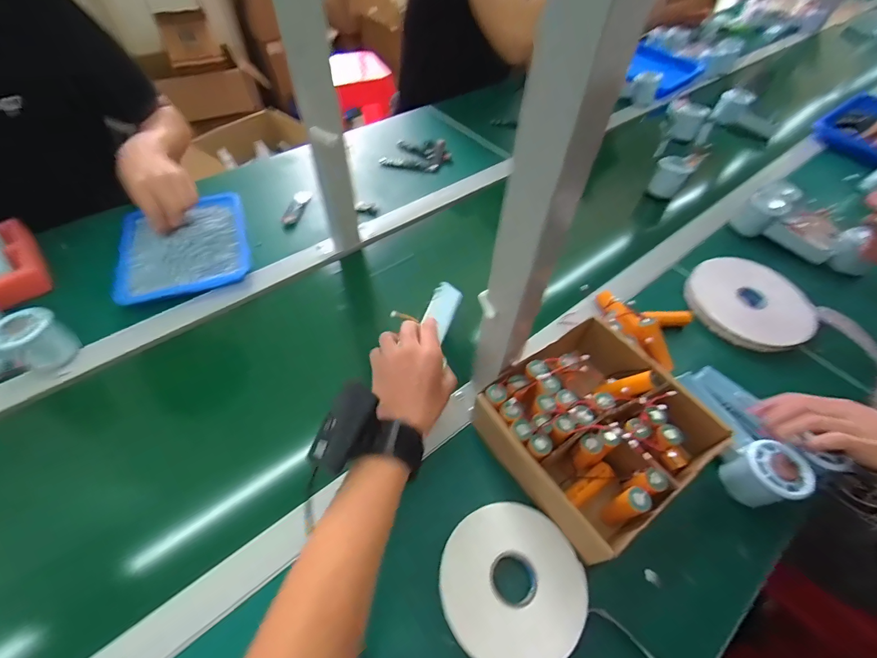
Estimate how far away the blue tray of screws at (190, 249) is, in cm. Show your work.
Edges: (115, 271), (249, 245)
Physical size ≈ 21.2 cm
Size in pixels = √((249 - 115)² + (271 - 245)²) = 136 px
Focal length ≈ 380 px
Distance from the camera = focal length × physical size / size in pixels = 380 × 21.2 / 136 = 59.2 cm
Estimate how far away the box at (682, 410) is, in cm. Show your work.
Edges: (528, 357), (671, 501)
Physical size ≈ 21.6 cm
Size in pixels = √((671 - 528)² + (501 - 357)²) = 203 px
Distance from the camera = focal length × physical size / size in pixels = 380 × 21.6 / 203 = 40.4 cm
